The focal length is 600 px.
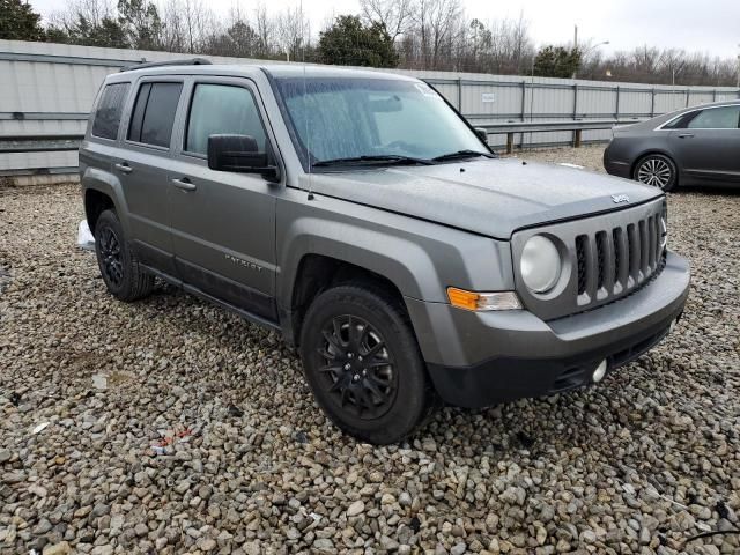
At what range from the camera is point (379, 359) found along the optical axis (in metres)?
2.84

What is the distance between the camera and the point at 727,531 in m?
2.47

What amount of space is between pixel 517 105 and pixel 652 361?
17.2 m

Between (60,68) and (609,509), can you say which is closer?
(609,509)

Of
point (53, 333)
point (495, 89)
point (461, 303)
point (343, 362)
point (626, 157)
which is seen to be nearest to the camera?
point (461, 303)

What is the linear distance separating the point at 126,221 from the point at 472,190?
2.96m

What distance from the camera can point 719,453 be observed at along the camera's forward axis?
2.98m

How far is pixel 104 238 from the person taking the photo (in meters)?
5.16

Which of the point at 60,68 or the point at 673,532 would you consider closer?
the point at 673,532

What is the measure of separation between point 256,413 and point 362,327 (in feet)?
3.18

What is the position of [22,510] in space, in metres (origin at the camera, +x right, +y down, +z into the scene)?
(-1.50, 1.01, 2.61)

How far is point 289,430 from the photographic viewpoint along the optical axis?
3.21 meters

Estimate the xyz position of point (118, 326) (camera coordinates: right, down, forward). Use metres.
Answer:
(-1.96, 0.38, 4.70)

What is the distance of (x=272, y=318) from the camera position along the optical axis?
3461 millimetres

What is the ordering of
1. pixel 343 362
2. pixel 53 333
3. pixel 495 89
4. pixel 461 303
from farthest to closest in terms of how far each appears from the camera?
pixel 495 89
pixel 53 333
pixel 343 362
pixel 461 303

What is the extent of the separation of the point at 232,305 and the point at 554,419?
6.57 feet

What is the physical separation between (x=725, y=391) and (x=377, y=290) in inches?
90.9

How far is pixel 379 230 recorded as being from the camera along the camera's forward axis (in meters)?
2.73

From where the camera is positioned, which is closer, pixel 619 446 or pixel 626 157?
pixel 619 446

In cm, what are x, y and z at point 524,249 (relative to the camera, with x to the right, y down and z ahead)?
(63, -12, 247)

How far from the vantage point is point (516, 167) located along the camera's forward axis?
3.52m

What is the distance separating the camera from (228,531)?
251 centimetres

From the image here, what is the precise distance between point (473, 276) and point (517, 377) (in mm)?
468
